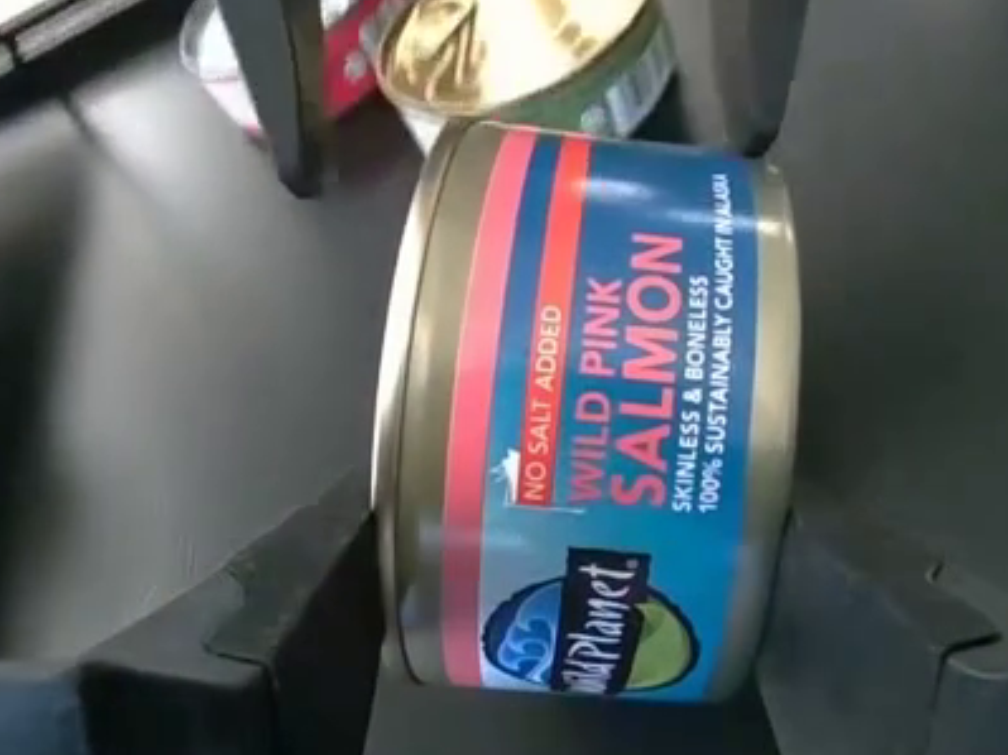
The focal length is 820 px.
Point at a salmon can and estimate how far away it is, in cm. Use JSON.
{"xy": [589, 367], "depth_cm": 8.2}
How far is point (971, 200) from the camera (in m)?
0.181
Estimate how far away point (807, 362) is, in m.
0.175
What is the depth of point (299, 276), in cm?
25.3
